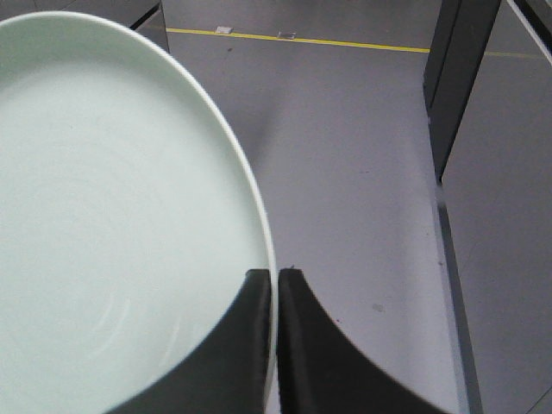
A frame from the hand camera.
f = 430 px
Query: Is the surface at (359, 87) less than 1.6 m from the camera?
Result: No.
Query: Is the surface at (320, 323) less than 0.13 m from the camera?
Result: Yes.
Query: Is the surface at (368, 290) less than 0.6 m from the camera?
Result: No.
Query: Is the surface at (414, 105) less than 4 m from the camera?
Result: Yes.
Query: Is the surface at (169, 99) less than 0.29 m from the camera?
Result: Yes.
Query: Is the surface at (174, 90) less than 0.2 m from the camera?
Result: Yes.
